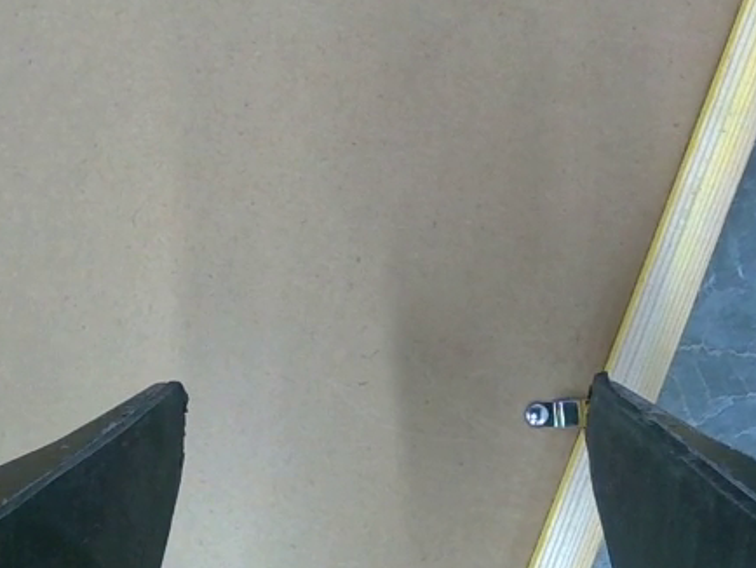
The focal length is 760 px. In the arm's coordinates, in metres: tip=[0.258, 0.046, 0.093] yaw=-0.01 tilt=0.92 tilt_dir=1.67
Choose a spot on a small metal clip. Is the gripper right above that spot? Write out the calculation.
Small metal clip: at (554, 412)
Going straight down, the gripper lands at: (427, 372)
Error right in the image ≈ 0.038 m
Error up in the image ≈ -0.011 m
Image right, in the arm's axes = (cos(yaw), sin(yaw)) = (cos(-0.01), sin(-0.01)) = (1.000, -0.010)
Image up, in the arm's axes = (-sin(yaw), cos(yaw)) = (0.010, 1.000)
Move = error right * image right + error up * image up = 0.038 * (1.000, -0.010) + (-0.011) * (0.010, 1.000) = (0.038, -0.011) m
Goal = tip + move = (0.258, 0.046) + (0.038, -0.011) = (0.296, 0.035) m
Distance to move = sqrt(0.038^2 + (-0.011)^2) = 0.040 m
Lined up (within 0.02 m)? 0.040 >= 0.02, so no
